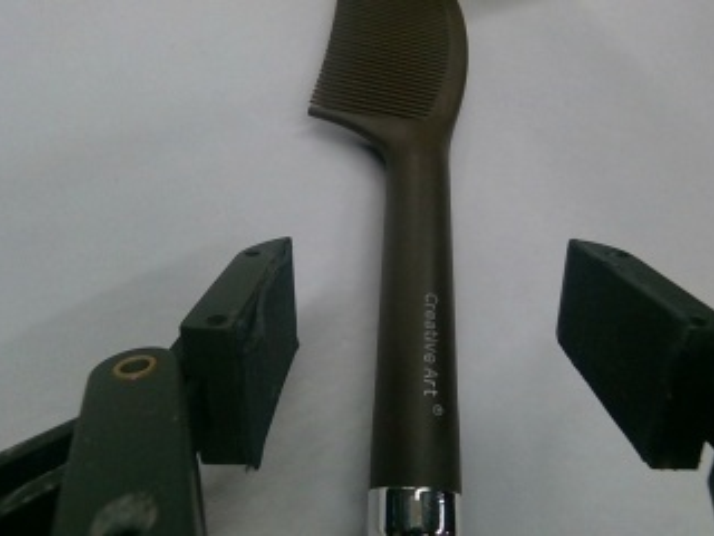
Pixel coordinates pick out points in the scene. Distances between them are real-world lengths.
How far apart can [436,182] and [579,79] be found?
0.110m

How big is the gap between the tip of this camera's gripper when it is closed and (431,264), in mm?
17

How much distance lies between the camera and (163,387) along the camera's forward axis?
0.062m

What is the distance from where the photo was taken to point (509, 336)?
5.47 inches

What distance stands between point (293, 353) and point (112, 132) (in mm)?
80

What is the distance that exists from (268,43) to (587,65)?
142 millimetres

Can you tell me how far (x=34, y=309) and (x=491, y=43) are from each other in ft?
0.616

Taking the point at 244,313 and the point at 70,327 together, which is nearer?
the point at 244,313

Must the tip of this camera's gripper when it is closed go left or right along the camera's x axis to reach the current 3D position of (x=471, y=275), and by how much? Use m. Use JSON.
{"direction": "right", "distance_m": 0.020}

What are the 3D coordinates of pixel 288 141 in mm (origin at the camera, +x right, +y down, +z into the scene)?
(-21, -39, 150)

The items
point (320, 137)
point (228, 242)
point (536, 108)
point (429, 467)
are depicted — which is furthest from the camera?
point (536, 108)

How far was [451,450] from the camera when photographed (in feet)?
0.346

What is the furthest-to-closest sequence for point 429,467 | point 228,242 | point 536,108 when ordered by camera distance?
point 536,108, point 228,242, point 429,467

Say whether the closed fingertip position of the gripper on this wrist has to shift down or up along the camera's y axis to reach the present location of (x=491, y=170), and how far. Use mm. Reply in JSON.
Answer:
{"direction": "up", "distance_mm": 36}

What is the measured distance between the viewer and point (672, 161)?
19.6 centimetres

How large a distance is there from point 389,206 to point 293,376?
0.055 metres

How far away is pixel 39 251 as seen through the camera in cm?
11.7

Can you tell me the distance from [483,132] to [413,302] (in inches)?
3.34

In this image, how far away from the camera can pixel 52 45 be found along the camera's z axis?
0.473ft

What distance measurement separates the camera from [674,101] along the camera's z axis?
218mm

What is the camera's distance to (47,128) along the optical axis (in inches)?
5.20

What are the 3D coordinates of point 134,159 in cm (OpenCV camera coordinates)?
(-6.0, -2.9, 13.4)

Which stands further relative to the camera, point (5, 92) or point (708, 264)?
point (708, 264)

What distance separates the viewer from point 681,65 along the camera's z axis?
235mm

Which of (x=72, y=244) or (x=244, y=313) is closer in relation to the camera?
(x=244, y=313)

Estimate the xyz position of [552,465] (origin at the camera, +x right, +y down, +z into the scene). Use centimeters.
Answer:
(5.1, 5.2, 12.4)

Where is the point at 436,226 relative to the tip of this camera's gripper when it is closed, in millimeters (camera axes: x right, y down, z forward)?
(7, -14, 24)
